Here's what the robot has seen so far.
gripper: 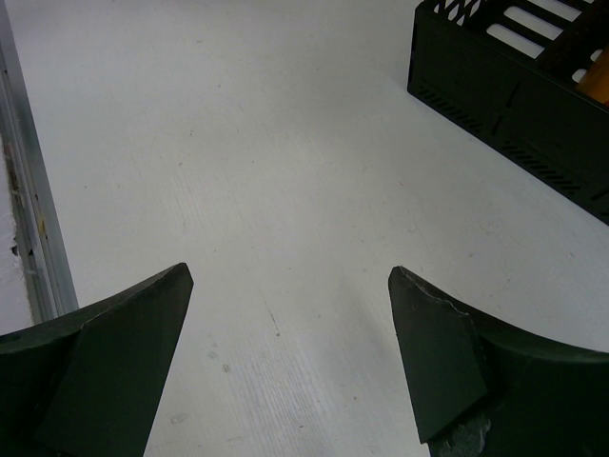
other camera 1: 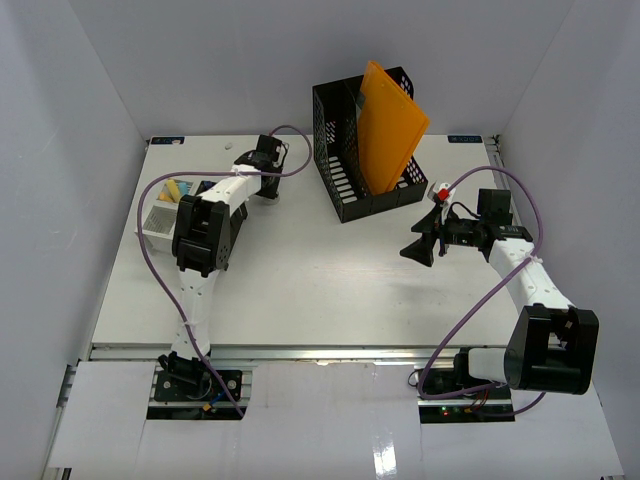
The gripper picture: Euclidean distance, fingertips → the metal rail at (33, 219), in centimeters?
36.7
